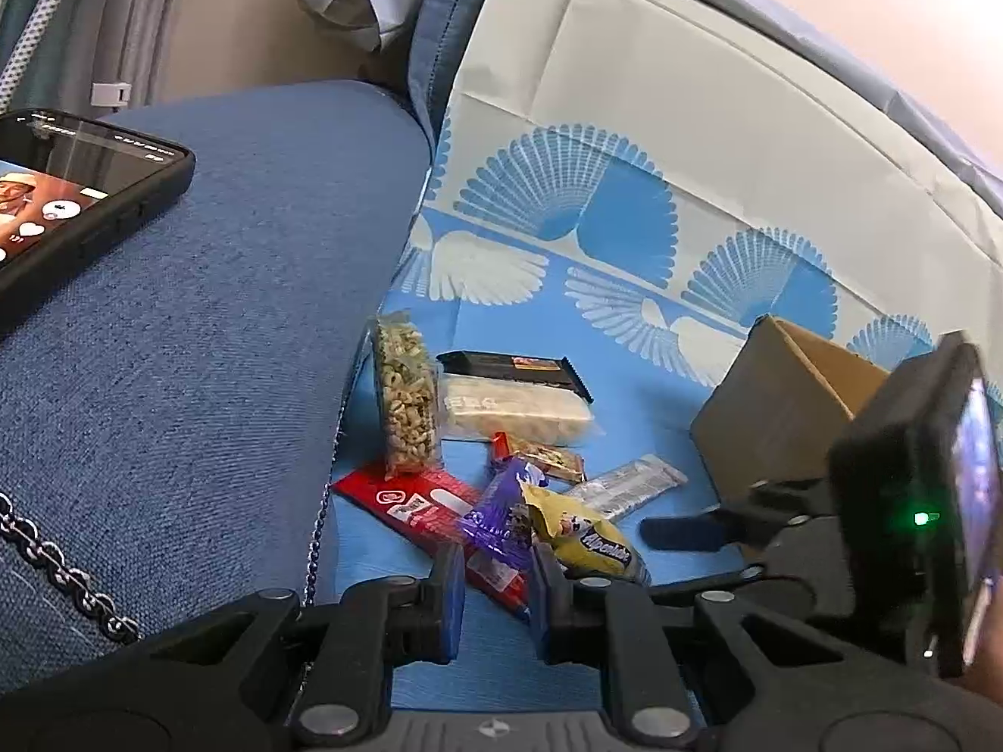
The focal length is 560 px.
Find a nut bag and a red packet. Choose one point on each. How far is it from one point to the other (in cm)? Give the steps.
Nut bag: pixel (404, 400), depth ≈ 27.8 cm
Red packet: pixel (423, 510), depth ≈ 29.7 cm
Offset across the image ≈ 5.8 cm
Depth offset = 29.7 - 27.8 = 1.9 cm
Total distance = √(offset across the image² + depth offset²) = √(5.8² + 1.9²) = 6.1 cm
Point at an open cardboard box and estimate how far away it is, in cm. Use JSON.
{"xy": [779, 407], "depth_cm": 37.9}
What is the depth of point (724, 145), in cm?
60.8
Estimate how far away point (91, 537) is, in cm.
7.5
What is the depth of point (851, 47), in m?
0.64
